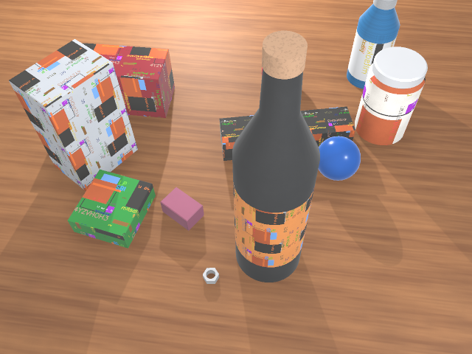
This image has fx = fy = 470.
Question: Give me the depth of the block at column 182, row 208. Round it. Write numbers in words.
Answer: twenty-two inches

Question: closer to camera: the bottle at column 275, row 167 or the nut at column 209, row 271?
Answer: the bottle

Question: If I'm looking through this camera, how far away is the surface at column 47, row 128? Round it. Write numbers in words.
Answer: twenty-one inches

